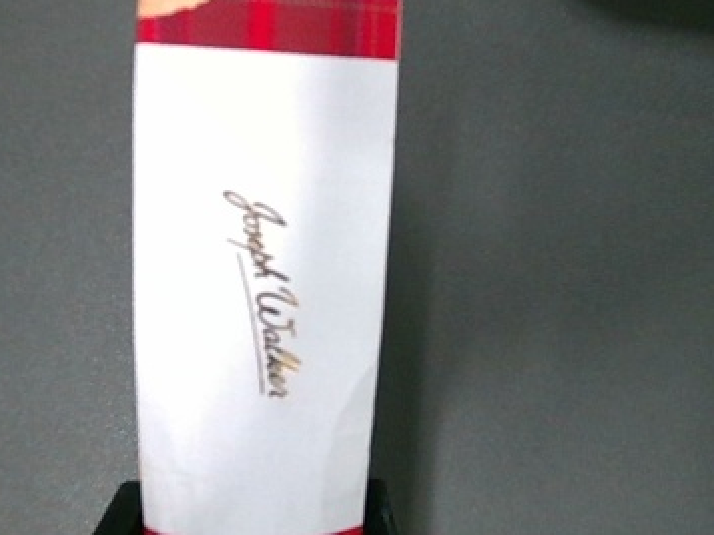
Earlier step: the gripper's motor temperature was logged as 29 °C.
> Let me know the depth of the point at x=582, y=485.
7.8 in from the camera.
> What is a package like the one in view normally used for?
Holding a packaged product
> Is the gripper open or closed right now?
The gripper's two dark fingers are apart, one on each side of the package.
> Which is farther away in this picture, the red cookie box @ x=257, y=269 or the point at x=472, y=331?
The point at x=472, y=331, I'd say.
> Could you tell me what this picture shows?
A white package with a red plaid band and the name "Joseph Walker" in script sits between dark gripper fingers over a plain grey surface.
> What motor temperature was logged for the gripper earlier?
The gripper's motor temperature was logged as 29 °C.
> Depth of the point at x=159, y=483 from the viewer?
The depth is 4.7 in.
